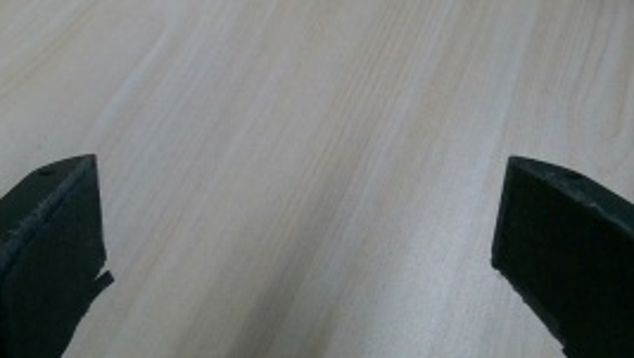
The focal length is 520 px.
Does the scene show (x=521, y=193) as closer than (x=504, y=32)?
Yes

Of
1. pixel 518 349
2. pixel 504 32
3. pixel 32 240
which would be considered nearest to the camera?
pixel 32 240

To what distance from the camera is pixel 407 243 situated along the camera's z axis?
0.167m

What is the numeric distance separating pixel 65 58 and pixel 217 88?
54 millimetres

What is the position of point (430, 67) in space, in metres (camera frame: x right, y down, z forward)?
(0.041, -0.041, 0.194)

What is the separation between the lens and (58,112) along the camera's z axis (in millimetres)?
160

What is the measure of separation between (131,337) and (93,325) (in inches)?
0.44

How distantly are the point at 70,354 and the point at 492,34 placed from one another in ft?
0.604

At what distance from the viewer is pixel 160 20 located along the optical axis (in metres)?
0.181

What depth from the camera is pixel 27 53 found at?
16.5 cm

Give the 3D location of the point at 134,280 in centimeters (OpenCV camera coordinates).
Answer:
(-5.3, 3.0, 14.6)

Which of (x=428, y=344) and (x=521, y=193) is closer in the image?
(x=521, y=193)

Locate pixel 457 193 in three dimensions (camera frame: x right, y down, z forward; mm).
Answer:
(45, 4, 177)

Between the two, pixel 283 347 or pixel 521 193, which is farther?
pixel 283 347

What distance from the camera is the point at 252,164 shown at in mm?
167

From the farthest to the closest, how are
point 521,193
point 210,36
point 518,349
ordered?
1. point 210,36
2. point 518,349
3. point 521,193

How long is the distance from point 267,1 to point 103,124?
78 millimetres

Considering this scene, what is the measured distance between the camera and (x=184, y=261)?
0.496 ft

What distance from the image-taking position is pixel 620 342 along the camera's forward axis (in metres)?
0.077

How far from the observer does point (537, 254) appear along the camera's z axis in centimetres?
9.1

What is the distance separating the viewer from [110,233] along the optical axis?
0.150 m

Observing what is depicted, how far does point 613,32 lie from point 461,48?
66 millimetres
